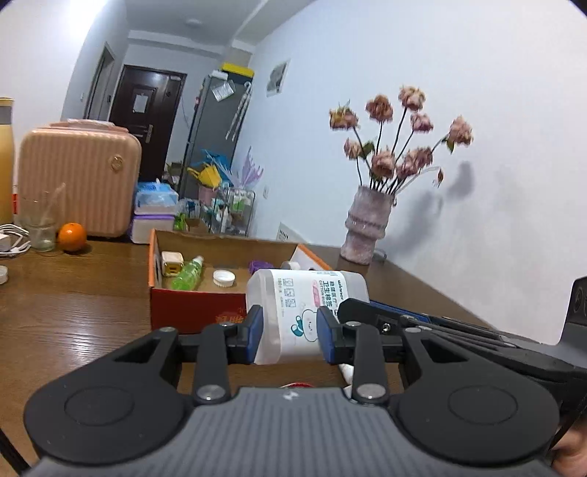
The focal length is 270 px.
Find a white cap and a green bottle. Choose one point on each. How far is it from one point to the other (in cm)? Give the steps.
White cap: at (223, 278), depth ≈ 49.1 cm
Green bottle: at (188, 273), depth ≈ 43.9 cm
Difference across the image ≈ 5.2 cm
Depth difference = 49.1 - 43.9 = 5.2 cm
Distance = √(difference across the image² + depth difference²) = √(5.2² + 5.2²) = 7.4 cm
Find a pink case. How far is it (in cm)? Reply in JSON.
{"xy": [79, 176], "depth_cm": 42.6}
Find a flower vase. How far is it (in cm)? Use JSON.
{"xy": [365, 224], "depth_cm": 81.8}
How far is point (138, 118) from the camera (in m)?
3.696
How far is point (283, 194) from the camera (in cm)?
185.0
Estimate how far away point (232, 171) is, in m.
2.992
